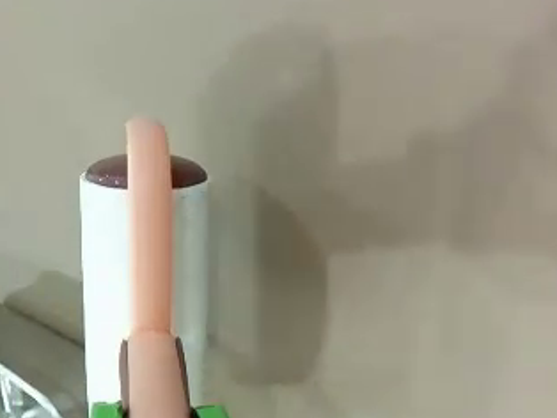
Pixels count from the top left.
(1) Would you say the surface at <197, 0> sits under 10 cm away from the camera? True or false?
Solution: false
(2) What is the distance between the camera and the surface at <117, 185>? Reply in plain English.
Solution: The surface at <117, 185> sits 18.6 cm from the camera.
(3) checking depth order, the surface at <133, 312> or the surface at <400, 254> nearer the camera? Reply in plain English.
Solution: In the comparison between the surface at <133, 312> and the surface at <400, 254>, the closer to the camera is the surface at <133, 312>.
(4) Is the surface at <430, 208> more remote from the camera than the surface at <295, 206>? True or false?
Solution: false
